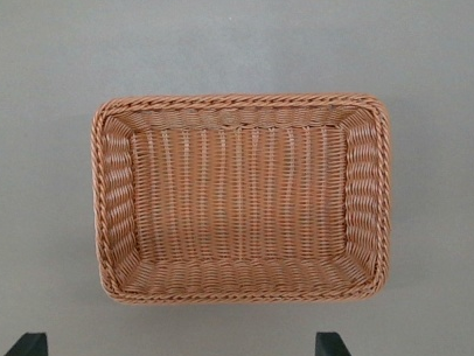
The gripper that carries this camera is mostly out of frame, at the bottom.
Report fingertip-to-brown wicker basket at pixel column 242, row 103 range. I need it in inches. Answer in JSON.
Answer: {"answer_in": 14.9}
